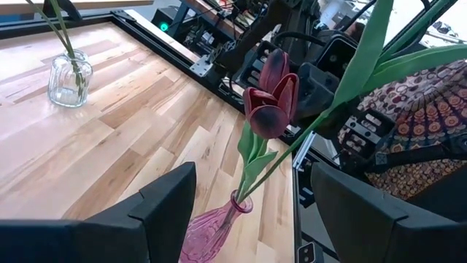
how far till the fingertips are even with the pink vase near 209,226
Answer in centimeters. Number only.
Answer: 17.6
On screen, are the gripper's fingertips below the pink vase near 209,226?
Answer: no
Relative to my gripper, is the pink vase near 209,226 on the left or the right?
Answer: left
